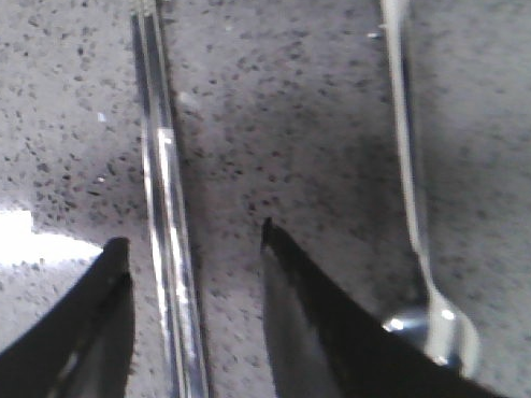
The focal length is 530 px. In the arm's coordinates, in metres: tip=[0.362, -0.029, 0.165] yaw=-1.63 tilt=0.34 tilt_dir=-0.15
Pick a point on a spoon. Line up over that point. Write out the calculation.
Spoon: pixel (435, 327)
Spot straight below the gripper: (194, 225)
Offset right in the image ≈ 0.077 m
Offset up in the image ≈ -0.034 m
Image right, in the arm's axes = (cos(yaw), sin(yaw)) = (cos(-1.63), sin(-1.63)) = (-0.059, -0.998)
Image up, in the arm's axes = (-sin(yaw), cos(yaw)) = (0.998, -0.059)
Move = offset right × image right + offset up × image up = 0.077 × (-0.059, -0.998) + (-0.034) × (0.998, -0.059) = (-0.038, -0.075) m
New position = tip + move = (0.362, -0.029) + (-0.038, -0.075) = (0.324, -0.104) m
Length of the move = √((-0.038)² + (-0.075)²) = 0.084 m
Lined up to begin with (within 0.02 m)? 0.084 ≥ 0.02, so no
